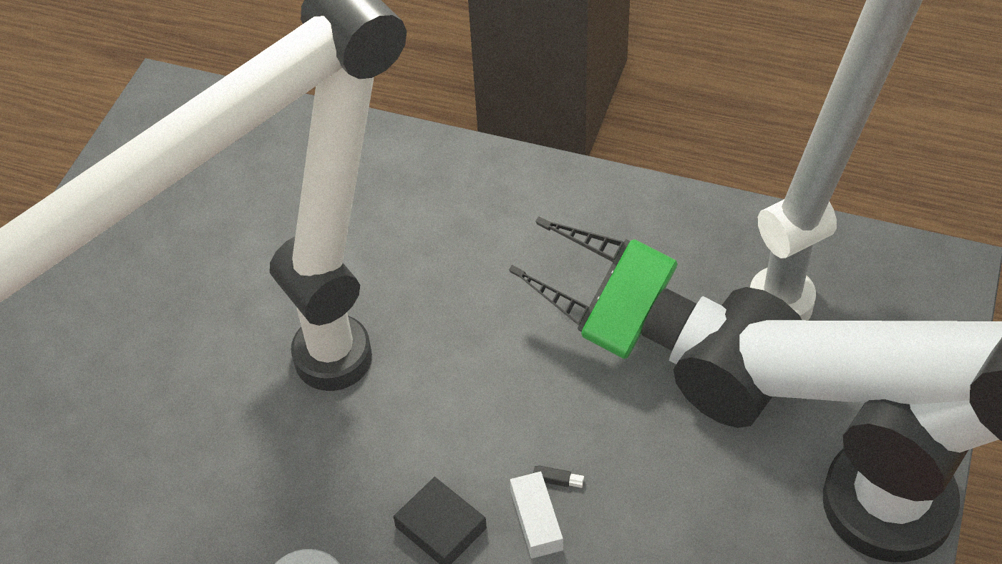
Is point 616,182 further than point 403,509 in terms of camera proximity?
Yes

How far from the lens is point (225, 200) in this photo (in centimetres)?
184.5

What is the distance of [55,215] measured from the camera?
1.245 metres

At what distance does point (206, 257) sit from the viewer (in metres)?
1.789

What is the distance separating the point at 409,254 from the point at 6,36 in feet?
5.460

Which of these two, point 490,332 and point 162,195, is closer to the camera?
point 490,332

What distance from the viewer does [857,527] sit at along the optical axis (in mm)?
1490

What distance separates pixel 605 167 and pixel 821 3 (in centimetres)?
135.5

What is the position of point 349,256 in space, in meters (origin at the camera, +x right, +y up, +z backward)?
(-0.191, 0.032, -1.781)

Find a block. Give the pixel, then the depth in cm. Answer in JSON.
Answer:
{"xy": [536, 514], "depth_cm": 152.0}

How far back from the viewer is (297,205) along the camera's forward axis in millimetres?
1836

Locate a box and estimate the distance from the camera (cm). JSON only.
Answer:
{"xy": [440, 522], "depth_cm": 152.0}

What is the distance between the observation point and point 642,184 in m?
1.836

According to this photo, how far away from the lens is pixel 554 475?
1.567m

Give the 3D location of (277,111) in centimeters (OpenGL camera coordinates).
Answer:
(-20.8, 15.9, -131.2)

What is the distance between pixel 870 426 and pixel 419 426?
1.724 feet

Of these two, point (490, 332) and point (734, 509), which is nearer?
point (734, 509)

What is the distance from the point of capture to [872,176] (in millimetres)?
2716

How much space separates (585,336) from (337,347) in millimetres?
286
